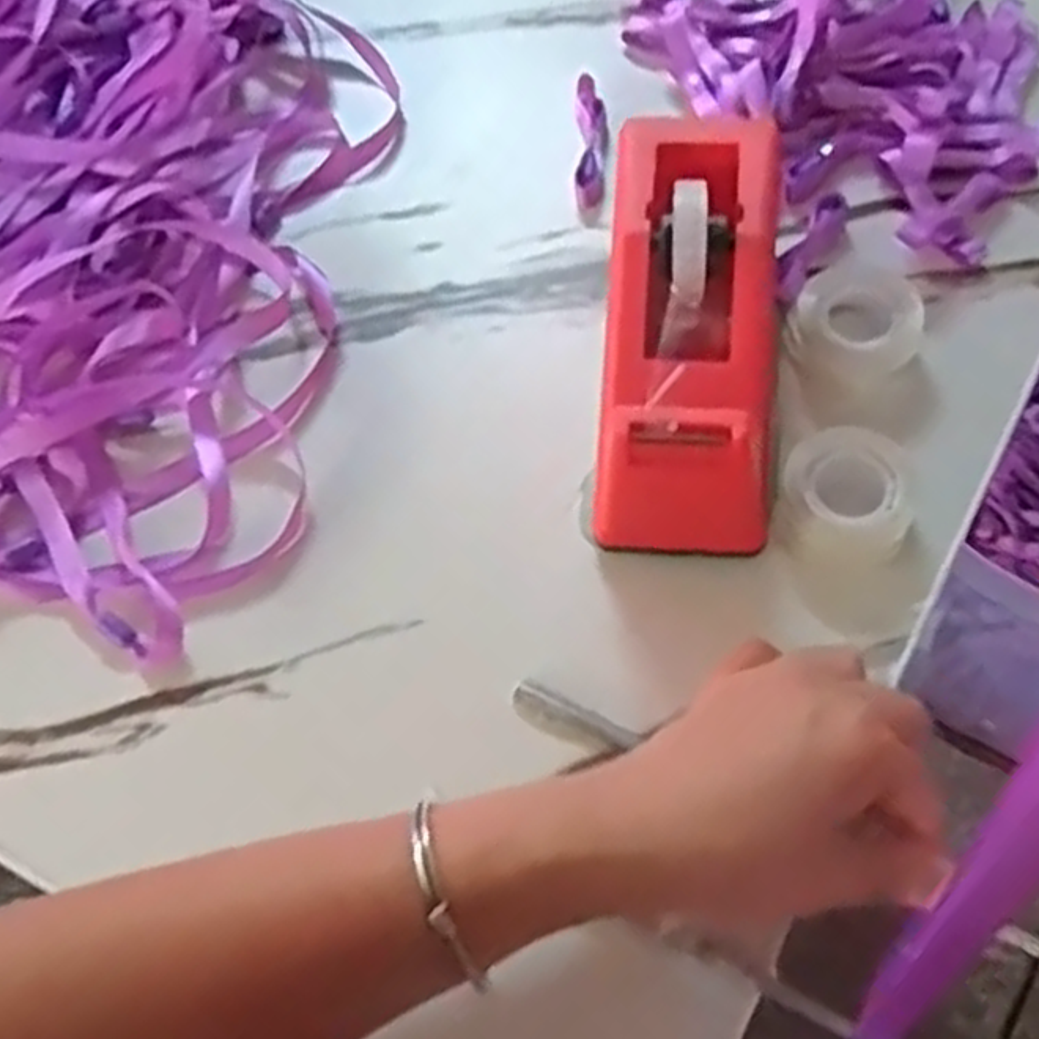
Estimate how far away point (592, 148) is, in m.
0.478
